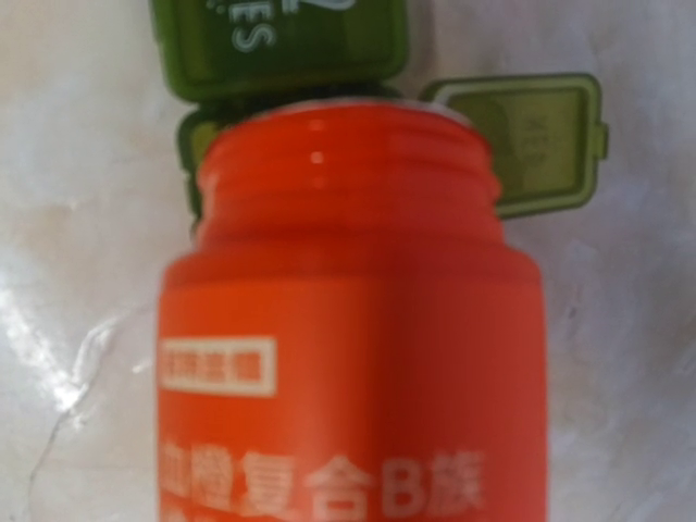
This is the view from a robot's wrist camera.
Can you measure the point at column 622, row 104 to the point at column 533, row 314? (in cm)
10.0
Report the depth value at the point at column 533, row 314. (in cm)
6.1
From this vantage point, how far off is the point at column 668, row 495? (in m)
0.213
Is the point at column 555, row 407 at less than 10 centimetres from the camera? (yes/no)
No
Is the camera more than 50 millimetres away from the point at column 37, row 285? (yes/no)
Yes
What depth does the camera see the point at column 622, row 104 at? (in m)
0.133
